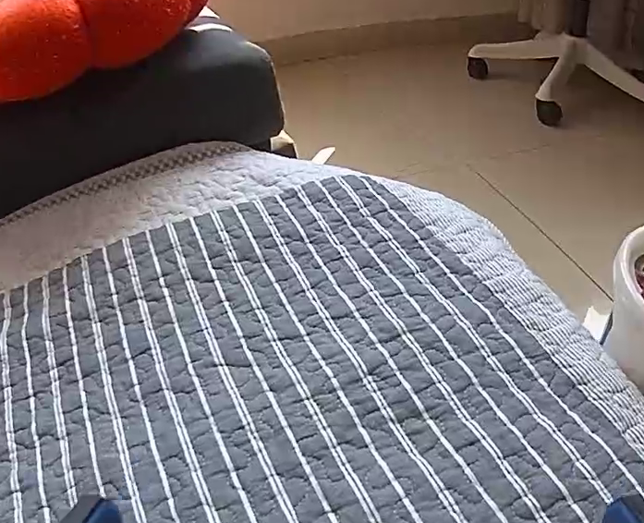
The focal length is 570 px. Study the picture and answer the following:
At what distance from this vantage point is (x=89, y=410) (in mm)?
380

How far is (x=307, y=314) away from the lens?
1.418 ft

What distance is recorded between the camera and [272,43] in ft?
5.398

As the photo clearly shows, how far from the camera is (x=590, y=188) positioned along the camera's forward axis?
1048mm

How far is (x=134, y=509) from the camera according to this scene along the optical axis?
12.34 inches

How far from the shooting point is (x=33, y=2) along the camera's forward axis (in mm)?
501

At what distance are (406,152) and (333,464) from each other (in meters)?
0.945

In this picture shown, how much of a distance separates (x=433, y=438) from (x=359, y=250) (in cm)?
18.9

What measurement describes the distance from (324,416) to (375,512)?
7.7cm

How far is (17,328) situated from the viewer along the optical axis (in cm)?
44.2

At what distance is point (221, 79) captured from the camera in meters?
0.637

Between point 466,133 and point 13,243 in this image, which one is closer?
point 13,243

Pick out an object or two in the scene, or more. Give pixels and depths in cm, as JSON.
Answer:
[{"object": "red pumpkin cushion", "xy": [71, 25], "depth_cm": 50.4}, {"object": "dark pillow", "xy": [108, 131], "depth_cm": 60.9}]

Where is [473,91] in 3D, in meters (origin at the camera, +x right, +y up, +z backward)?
(0.394, 0.461, -1.437)

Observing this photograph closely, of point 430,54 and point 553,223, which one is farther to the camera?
point 430,54

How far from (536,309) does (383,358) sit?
128 millimetres

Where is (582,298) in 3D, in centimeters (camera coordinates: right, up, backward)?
(39.9, -4.9, -80.9)

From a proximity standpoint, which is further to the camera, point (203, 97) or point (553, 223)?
point (553, 223)
